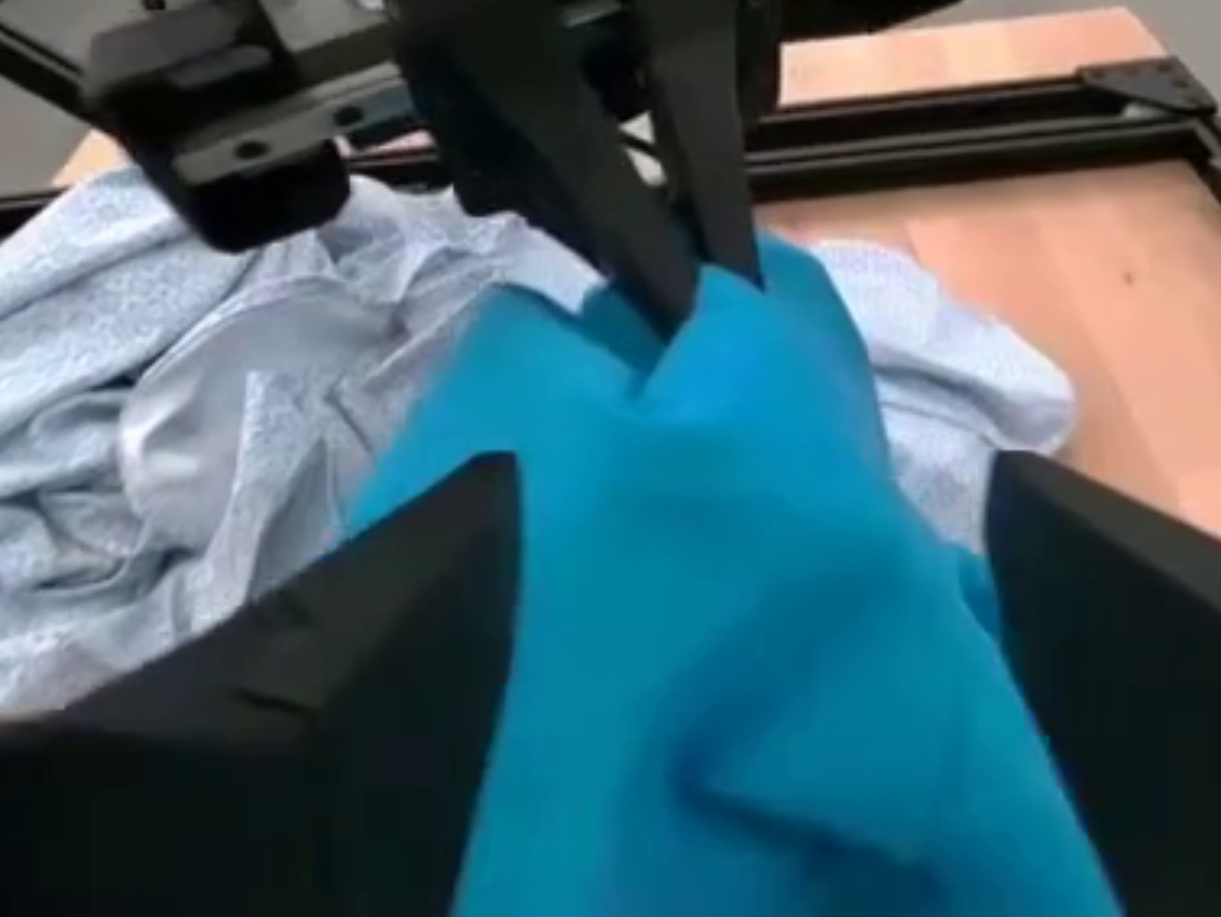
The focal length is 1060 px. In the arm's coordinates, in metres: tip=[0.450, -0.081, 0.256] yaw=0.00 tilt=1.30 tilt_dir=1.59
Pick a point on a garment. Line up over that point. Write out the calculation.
Garment: pixel (727, 594)
Where the gripper would land: (777, 795)
Error right in the image ≈ -0.005 m
Error up in the image ≈ 0.017 m
Image right, in the arm's axes = (cos(yaw), sin(yaw)) = (cos(0.00), sin(0.00)) = (1.000, 0.000)
Image up, in the arm's axes = (-sin(yaw), cos(yaw)) = (0.000, 1.000)
Move = error right × image right + error up × image up = -0.005 × (1.000, 0.000) + 0.017 × (0.000, 1.000) = (-0.005, 0.017) m
New position = tip + move = (0.450, -0.081) + (-0.005, 0.017) = (0.445, -0.064) m
Distance to move = √((-0.005)² + 0.017²) = 0.018 m
Lined up to begin with (within 0.02 m)? 0.018 < 0.02, so yes
